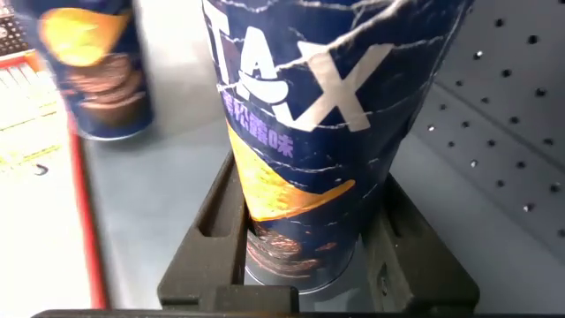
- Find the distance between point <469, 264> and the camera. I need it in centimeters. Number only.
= 22.0
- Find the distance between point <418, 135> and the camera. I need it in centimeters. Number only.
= 29.8
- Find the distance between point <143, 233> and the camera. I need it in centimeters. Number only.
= 21.5
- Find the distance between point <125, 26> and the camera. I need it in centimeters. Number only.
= 19.1
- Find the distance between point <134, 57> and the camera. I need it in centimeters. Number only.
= 20.9
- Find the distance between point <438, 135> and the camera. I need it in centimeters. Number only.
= 27.7
